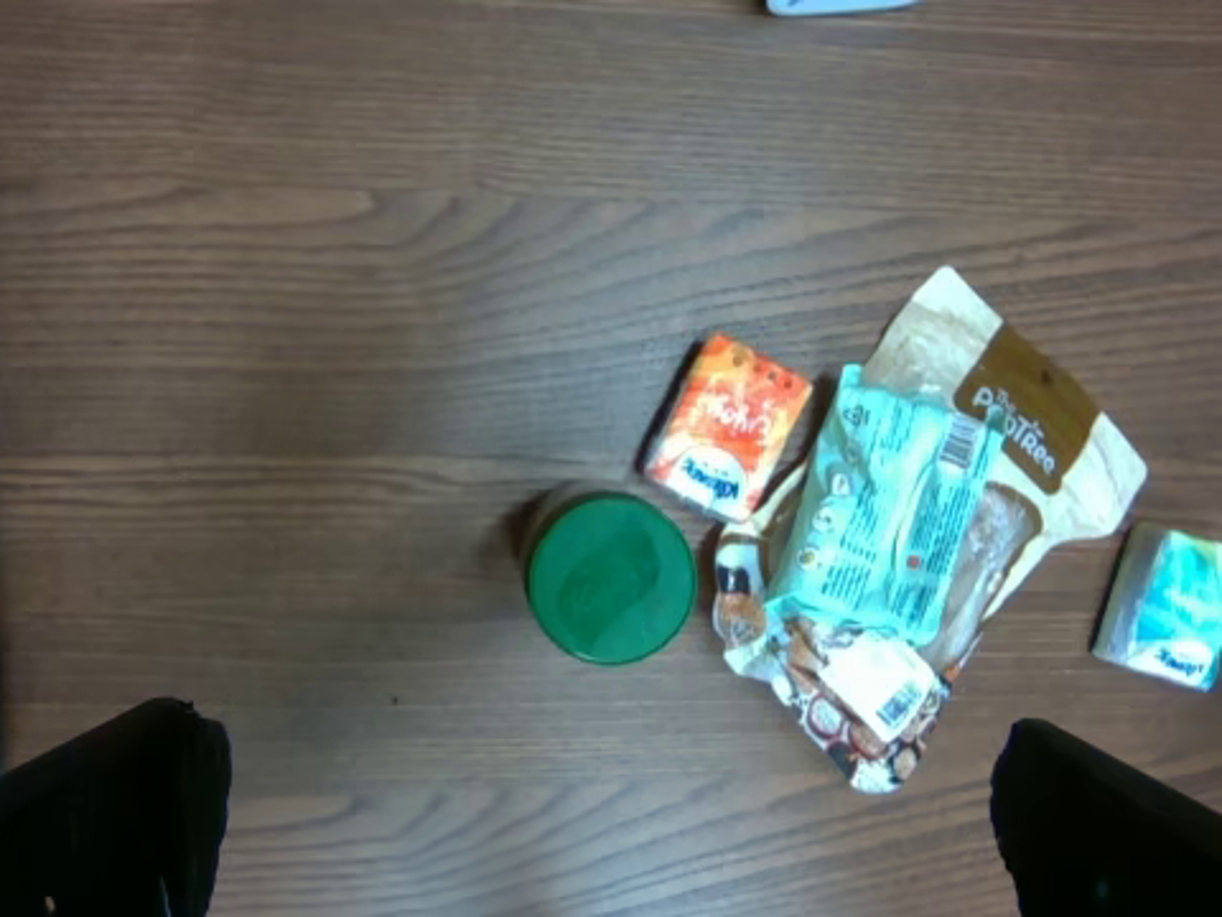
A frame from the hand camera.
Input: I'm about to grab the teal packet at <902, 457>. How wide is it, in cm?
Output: 7.2 cm
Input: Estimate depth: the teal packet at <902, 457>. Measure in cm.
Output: 37.3 cm
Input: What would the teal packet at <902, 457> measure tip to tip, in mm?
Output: 106 mm
